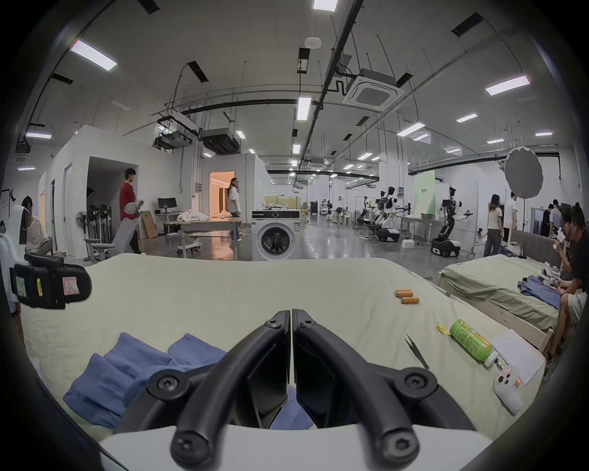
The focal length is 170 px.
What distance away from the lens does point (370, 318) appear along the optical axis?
46.1 cm

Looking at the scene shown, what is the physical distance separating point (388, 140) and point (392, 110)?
77.03 inches

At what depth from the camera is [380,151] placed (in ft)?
20.563

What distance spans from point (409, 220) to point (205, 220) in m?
5.091

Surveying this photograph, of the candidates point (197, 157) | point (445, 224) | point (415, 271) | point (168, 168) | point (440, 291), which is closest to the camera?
point (440, 291)

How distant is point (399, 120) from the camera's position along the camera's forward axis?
562.6cm

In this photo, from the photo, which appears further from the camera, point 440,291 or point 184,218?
point 184,218

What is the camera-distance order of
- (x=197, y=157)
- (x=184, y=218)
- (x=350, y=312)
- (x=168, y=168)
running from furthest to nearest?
(x=197, y=157), (x=168, y=168), (x=184, y=218), (x=350, y=312)

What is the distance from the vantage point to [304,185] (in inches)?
309.73

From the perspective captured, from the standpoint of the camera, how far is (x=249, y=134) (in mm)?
7694

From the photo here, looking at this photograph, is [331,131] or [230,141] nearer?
[230,141]

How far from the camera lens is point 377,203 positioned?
18.675ft

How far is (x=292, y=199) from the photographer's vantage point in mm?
7733

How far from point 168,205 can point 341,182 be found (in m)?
7.296

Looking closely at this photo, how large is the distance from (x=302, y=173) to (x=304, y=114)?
370.4 cm

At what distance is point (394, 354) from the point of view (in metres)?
0.304

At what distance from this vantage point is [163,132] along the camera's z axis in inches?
167.29

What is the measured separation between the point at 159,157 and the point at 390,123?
9.240 meters

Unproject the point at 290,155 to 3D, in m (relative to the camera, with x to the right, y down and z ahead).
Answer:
(-0.226, -4.025, 8.108)

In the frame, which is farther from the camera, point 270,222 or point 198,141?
point 198,141

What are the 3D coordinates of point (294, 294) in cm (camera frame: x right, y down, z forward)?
(0.0, 21.8, 63.0)

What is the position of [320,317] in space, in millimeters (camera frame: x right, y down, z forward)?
(78, 244, 484)

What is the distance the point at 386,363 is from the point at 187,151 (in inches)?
305.37
